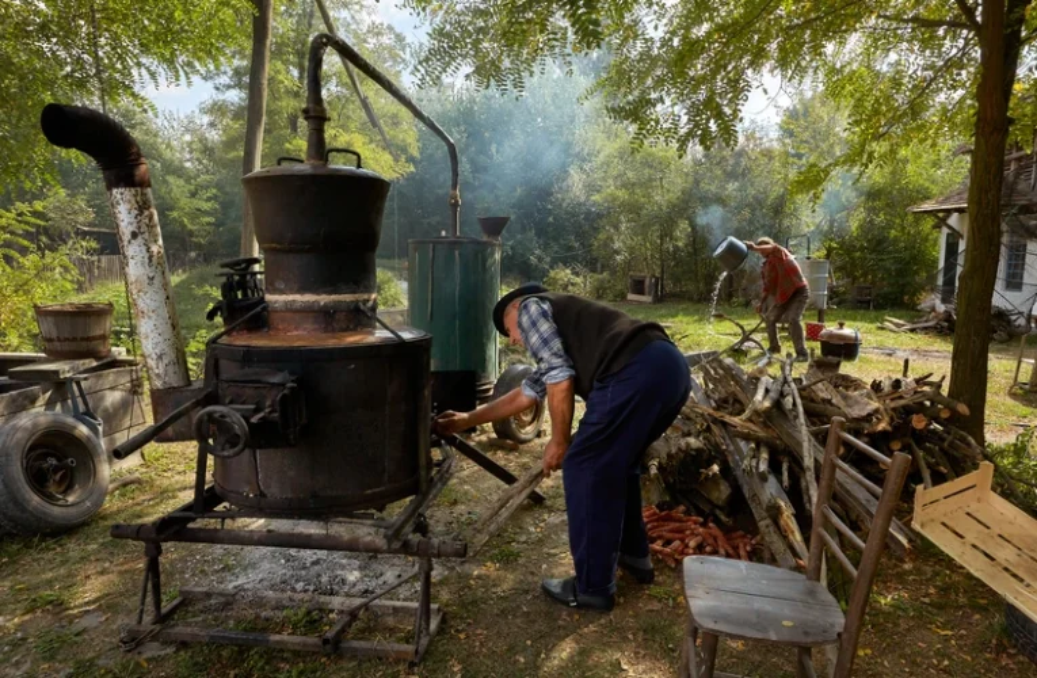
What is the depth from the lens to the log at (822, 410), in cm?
424.2
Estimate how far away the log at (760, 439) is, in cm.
391.6
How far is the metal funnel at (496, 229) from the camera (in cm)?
592.2
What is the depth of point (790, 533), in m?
3.336
